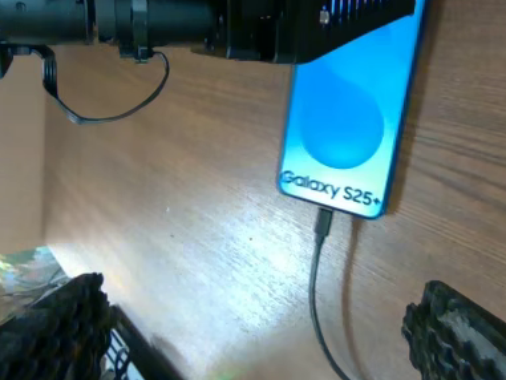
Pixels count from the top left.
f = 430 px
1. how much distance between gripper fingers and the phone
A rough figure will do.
Around 21cm.
